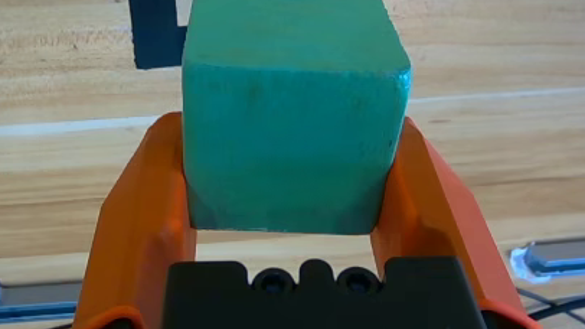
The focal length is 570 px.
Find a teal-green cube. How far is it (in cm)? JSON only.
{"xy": [296, 65], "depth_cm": 9.6}
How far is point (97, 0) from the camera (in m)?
0.239
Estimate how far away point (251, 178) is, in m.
0.110
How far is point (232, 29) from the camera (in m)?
0.105
